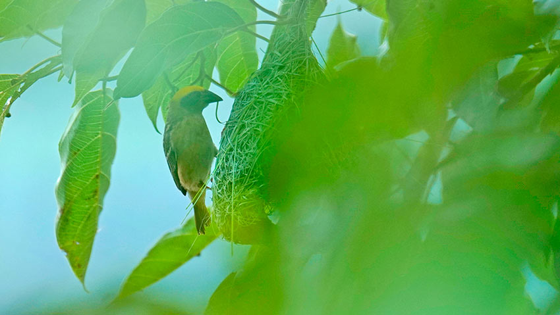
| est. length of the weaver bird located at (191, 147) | 135 mm |
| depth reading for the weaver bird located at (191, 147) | 702 mm |
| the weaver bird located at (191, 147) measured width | 47 mm |
